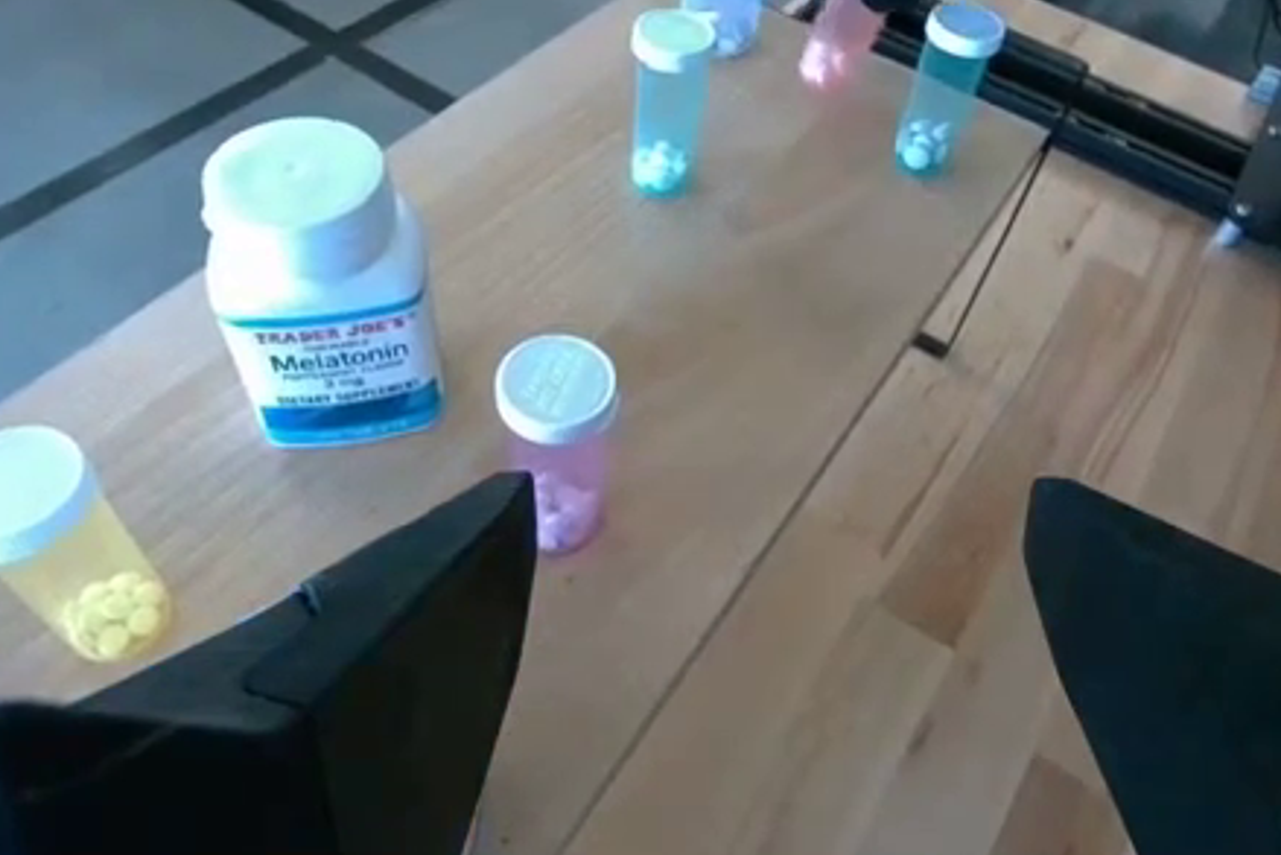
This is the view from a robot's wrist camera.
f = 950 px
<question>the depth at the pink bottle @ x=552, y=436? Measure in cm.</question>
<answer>around 20.5 cm</answer>
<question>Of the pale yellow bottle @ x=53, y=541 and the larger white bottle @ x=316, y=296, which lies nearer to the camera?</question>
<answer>the pale yellow bottle</answer>
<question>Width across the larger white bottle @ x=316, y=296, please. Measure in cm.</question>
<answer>around 4.9 cm</answer>
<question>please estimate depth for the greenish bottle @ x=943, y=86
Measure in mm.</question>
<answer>around 341 mm</answer>
